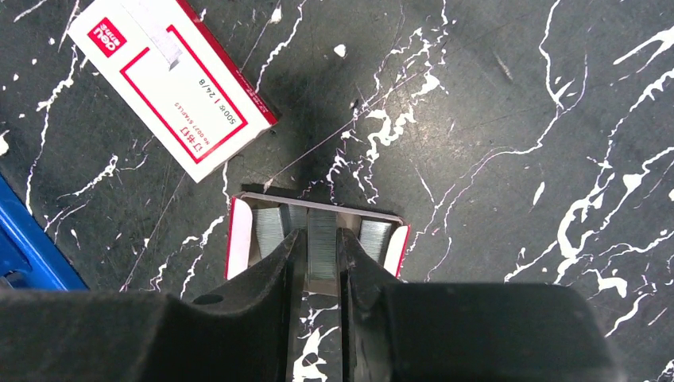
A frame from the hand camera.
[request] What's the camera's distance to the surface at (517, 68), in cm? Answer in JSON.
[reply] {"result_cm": 13.3}
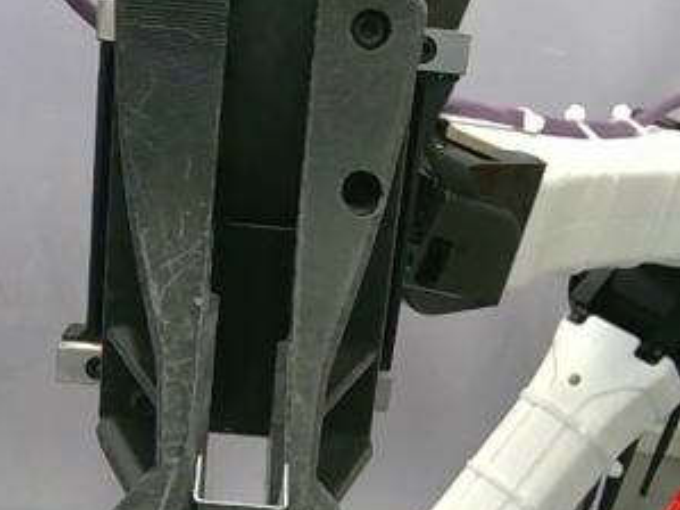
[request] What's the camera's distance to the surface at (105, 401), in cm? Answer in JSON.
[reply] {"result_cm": 21.4}
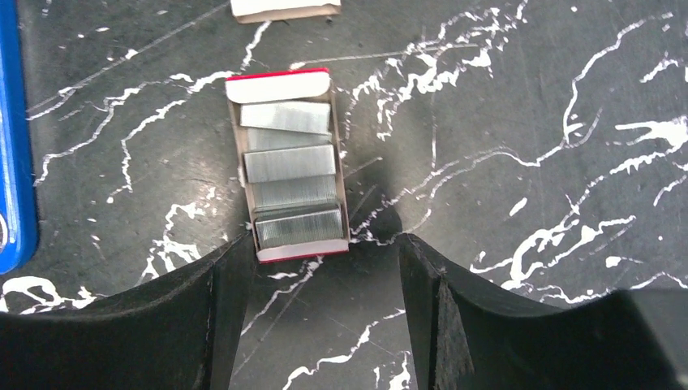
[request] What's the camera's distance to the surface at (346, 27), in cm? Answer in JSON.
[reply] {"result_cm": 13.9}
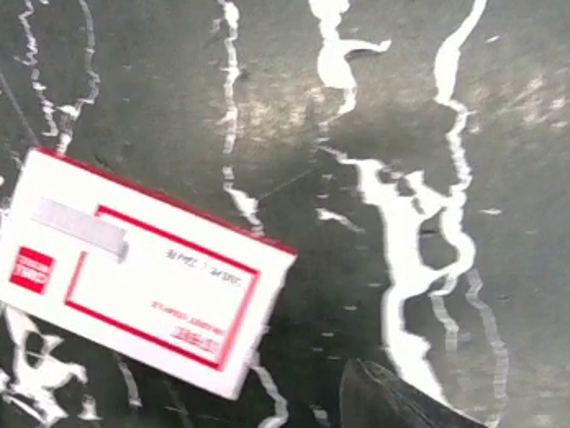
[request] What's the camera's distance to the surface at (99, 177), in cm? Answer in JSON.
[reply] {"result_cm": 17.7}
